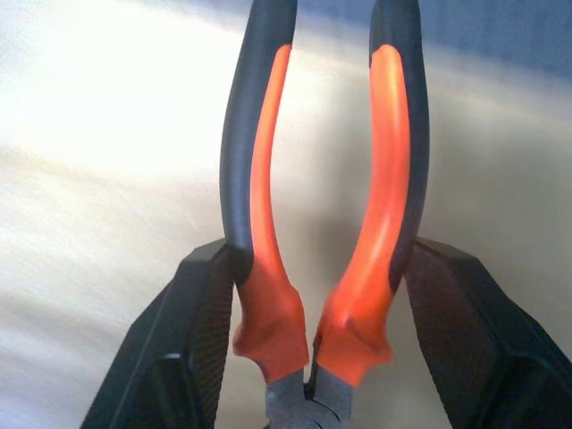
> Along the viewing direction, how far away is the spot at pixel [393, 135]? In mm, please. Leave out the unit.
78
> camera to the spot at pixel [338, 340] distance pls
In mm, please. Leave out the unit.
82
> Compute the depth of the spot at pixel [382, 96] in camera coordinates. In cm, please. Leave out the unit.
8.0
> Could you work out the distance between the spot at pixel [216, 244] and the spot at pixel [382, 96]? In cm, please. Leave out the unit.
5.2
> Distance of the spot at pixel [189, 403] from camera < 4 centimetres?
No.
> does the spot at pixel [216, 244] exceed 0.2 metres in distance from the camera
No.
